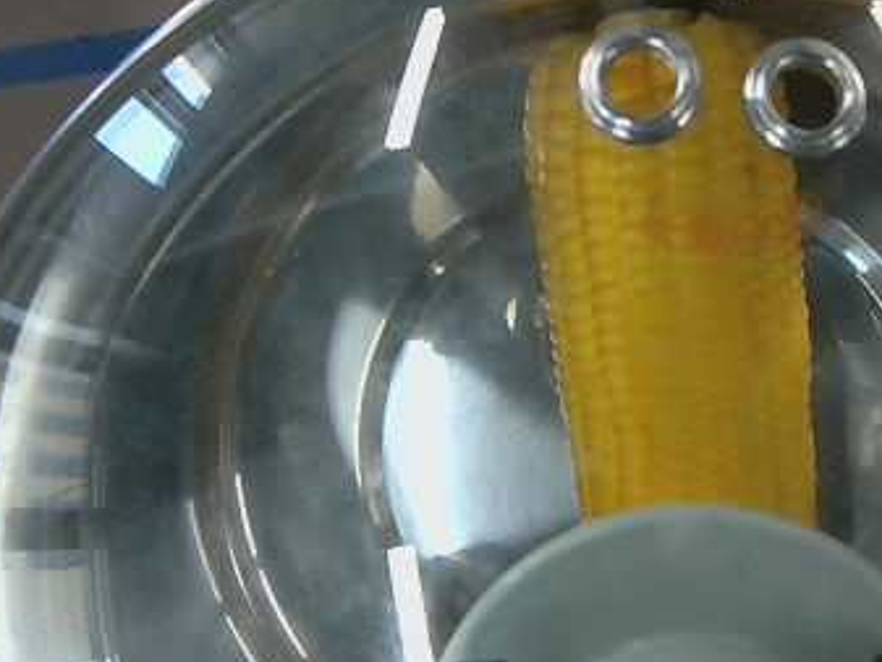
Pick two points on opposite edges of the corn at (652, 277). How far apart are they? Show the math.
True span ≈ 4.9 cm
Edges: (545, 291), (800, 259)
Span in the image = √((800 - 545)² + (291 - 259)²) = 257 px
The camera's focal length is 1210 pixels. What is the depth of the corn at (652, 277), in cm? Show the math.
Depth = focal length · true span / span in the image = 1210 · 4.9 / 257 = 23.1 cm
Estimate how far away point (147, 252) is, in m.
0.195
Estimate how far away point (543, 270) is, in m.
0.257
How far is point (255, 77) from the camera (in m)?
0.182
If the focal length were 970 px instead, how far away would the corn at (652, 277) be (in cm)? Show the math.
Depth = focal length · true span / span in the image = 970 · 4.9 / 257 = 18.5 cm
